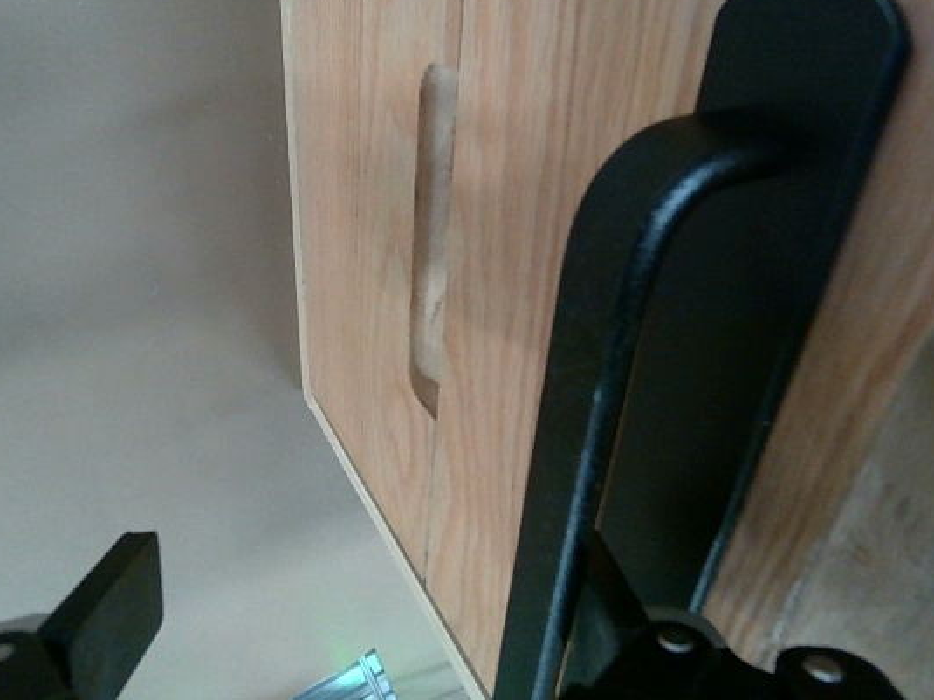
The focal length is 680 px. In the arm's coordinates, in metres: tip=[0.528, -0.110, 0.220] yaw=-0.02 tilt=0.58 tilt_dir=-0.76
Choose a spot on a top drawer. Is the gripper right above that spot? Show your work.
Top drawer: at (681, 210)
Spot straight below the gripper: (184, 193)
Gap right in the image ≈ 0.036 m
Gap up in the image ≈ 0.089 m, ignoring height (the point only appears below the landing spot because of the viewpoint)
Image right, in the arm's axes = (cos(yaw), sin(yaw)) = (cos(-0.02), sin(-0.02)) = (1.000, -0.020)
Image up, in the arm's axes = (-sin(yaw), cos(yaw)) = (0.020, 1.000)
Move = gap right × image right + gap up × image up = 0.036 × (1.000, -0.020) + 0.089 × (0.020, 1.000) = (0.038, 0.088) m
New position = tip + move = (0.528, -0.110) + (0.038, 0.088) = (0.566, -0.022) m
Length of the move = √(0.038² + 0.088²) = 0.096 m
Lined up (within 0.02 m)? 0.096 ≥ 0.02, so no
